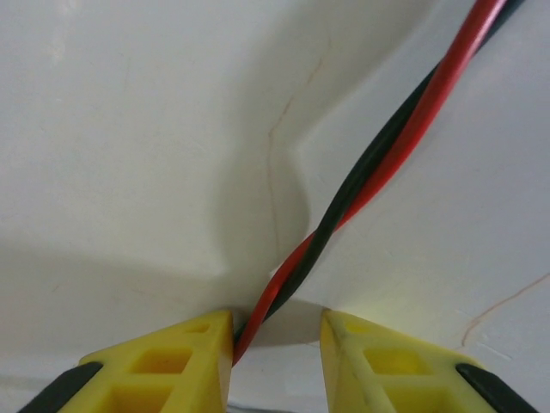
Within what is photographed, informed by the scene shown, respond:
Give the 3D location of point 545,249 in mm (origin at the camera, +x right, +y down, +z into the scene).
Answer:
(57, 9, 71)

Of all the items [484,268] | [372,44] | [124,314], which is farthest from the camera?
[124,314]

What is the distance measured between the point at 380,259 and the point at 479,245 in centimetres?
2.1

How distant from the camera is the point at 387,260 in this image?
0.08m

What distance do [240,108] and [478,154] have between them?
45 mm

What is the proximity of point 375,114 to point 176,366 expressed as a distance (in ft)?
0.22

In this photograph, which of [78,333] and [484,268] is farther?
[78,333]

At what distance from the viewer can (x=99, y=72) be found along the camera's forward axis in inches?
2.50

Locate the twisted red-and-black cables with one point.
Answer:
(378, 163)

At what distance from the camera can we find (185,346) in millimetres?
72

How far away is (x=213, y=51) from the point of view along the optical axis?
0.06 metres

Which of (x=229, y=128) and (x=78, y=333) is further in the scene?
(x=78, y=333)

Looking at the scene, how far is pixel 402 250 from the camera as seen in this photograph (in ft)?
0.25

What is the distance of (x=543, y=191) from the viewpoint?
0.210 feet

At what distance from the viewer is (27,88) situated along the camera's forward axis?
0.221 feet

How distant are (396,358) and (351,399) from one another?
1.6cm

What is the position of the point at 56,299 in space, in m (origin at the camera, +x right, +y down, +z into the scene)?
(-0.067, 0.029, 0.103)

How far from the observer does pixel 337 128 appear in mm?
63
